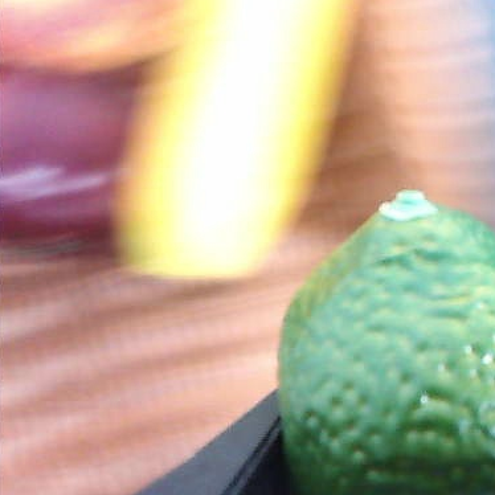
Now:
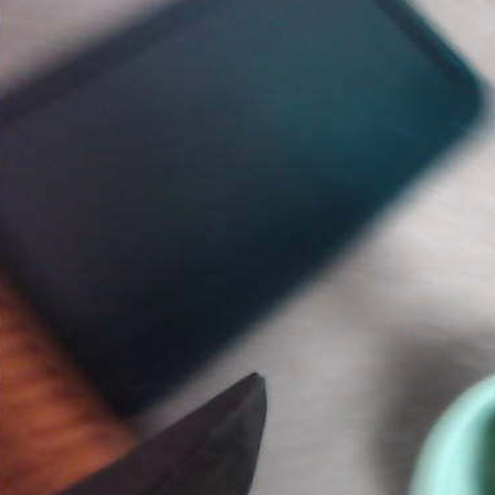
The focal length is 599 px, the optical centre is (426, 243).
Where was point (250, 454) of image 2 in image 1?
on the gripper
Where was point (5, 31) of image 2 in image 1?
out of view
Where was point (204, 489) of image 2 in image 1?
on the gripper
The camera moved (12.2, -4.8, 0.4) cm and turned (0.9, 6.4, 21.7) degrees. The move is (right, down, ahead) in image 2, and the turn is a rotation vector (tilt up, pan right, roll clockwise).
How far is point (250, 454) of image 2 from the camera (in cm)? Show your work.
Match in image 1: it moves with the camera, so can't triangulate
Estimated depth ≈ 11.3 cm
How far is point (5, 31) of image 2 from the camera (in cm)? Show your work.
Match in image 1: out of view, so can't triangulate
Estimated depth ≈ 29.6 cm
